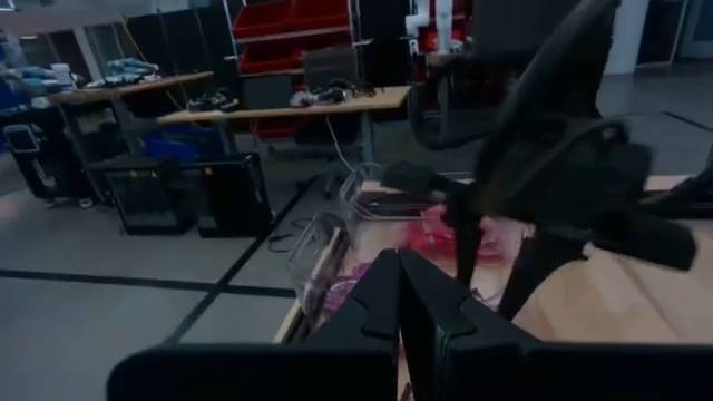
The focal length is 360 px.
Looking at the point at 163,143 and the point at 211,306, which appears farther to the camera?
the point at 163,143

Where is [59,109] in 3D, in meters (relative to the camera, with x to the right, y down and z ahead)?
(-2.403, -0.755, 2.863)

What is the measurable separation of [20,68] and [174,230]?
1872mm

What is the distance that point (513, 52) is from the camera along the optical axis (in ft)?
0.574

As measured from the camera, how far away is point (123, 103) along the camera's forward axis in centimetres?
282.1

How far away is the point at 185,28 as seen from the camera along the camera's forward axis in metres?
3.934

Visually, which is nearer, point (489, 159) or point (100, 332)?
point (489, 159)

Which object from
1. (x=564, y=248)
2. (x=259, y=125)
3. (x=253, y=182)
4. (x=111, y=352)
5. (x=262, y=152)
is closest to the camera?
(x=564, y=248)

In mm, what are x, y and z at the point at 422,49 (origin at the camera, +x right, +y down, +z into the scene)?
(442, -1069, 2492)

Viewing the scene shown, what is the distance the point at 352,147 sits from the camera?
2.956m

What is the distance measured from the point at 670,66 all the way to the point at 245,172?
657.9cm

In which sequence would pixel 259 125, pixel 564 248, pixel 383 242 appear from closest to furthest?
pixel 564 248, pixel 383 242, pixel 259 125

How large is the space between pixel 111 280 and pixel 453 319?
2.551 metres

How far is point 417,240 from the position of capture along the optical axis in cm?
55.8

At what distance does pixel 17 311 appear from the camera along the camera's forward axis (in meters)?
1.923

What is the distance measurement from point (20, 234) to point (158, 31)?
2553 millimetres

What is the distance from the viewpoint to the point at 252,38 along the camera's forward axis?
3392 mm

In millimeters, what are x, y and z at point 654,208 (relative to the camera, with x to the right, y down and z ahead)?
(473, 8, 571)

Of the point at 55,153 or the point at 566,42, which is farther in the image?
the point at 55,153

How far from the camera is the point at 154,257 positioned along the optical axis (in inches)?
90.03

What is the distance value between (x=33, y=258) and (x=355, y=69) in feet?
8.736

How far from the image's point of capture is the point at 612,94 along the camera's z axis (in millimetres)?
4743

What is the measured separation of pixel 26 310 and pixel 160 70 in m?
2.502
